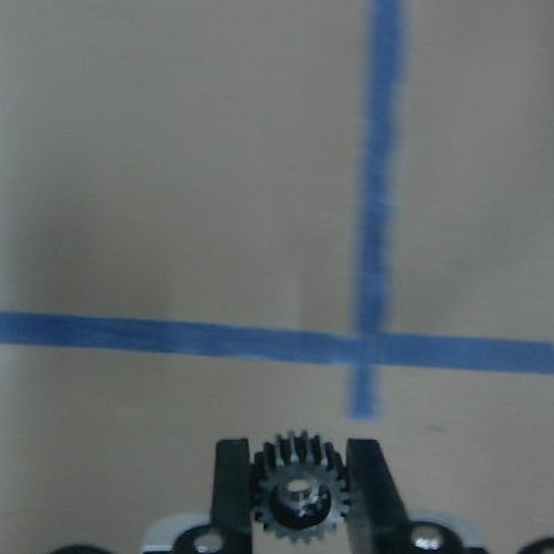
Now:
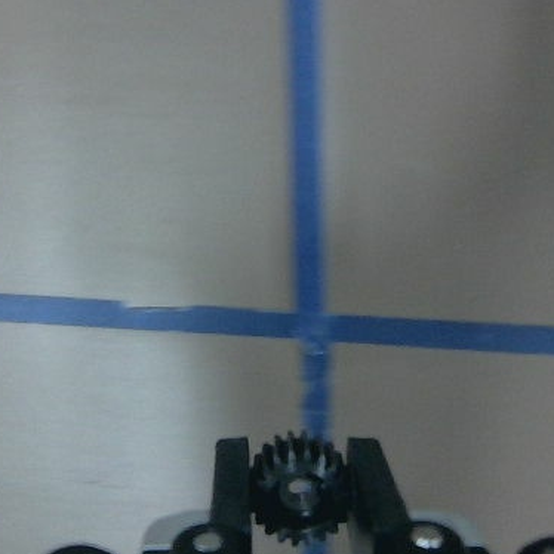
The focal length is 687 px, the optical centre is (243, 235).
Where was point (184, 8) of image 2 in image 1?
out of view
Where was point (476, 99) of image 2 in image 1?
out of view
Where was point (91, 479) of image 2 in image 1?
out of view
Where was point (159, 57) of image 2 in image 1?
out of view
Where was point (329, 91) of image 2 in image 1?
out of view
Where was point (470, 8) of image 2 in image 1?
out of view
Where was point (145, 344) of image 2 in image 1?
out of view
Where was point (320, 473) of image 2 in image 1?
on the gripper
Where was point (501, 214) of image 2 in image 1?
out of view
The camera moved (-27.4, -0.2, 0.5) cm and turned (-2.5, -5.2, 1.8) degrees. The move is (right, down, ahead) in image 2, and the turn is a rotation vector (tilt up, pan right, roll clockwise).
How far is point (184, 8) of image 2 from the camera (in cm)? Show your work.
Same point in image 1: out of view, so can't triangulate
Estimated depth ≈ 21.0 cm
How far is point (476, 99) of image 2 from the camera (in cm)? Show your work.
Same point in image 1: out of view, so can't triangulate
Estimated depth ≈ 20.8 cm
